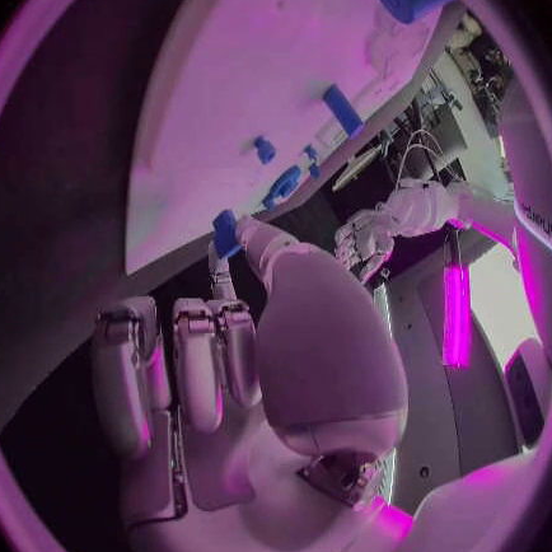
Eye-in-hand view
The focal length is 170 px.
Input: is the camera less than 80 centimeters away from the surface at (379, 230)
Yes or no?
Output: yes
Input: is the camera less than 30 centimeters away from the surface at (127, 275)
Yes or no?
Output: yes
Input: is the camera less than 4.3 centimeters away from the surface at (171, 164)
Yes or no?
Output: no
